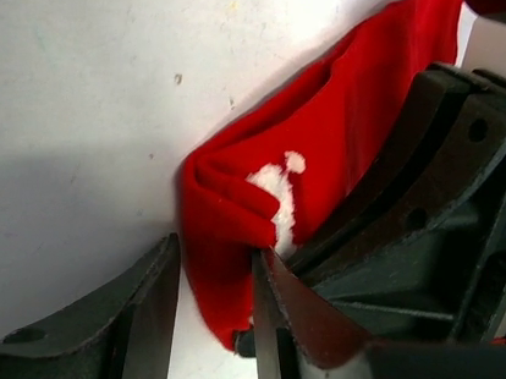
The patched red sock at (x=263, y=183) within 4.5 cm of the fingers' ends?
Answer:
yes
